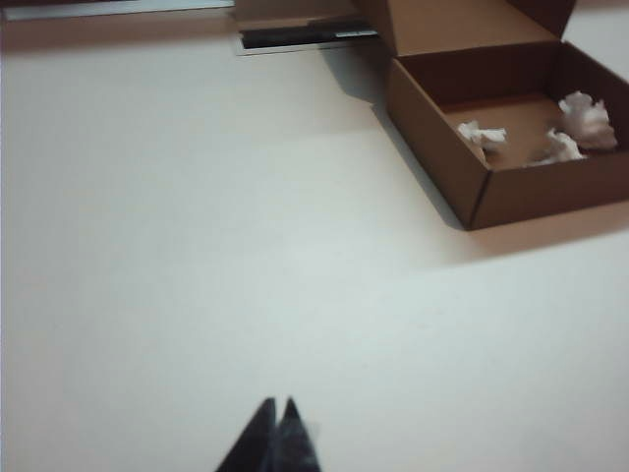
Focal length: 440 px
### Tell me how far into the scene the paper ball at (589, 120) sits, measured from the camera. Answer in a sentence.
The paper ball at (589, 120) lies at roughly 17.0 inches from the camera.

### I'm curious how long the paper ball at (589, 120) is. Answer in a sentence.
The true length of the paper ball at (589, 120), not its pixel size, is 2.3 inches.

